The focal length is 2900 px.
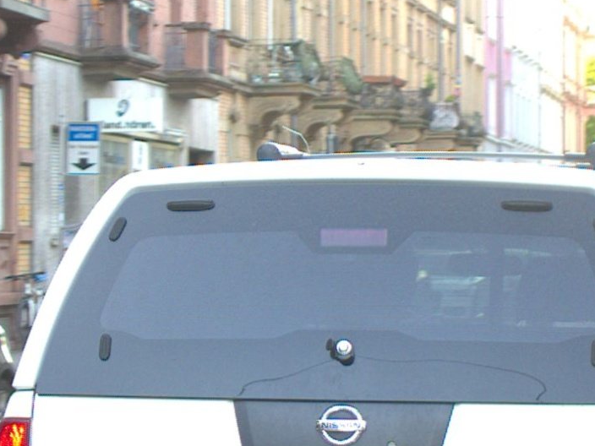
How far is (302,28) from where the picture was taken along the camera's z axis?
60.0 metres

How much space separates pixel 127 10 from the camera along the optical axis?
42575mm

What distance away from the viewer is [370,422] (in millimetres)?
6534

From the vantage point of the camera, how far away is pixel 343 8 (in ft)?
215

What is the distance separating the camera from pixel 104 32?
42.7 meters

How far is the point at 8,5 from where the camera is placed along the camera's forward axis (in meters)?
35.0

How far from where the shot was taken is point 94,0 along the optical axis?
138 feet

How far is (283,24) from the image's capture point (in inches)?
2280

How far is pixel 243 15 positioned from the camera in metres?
53.7
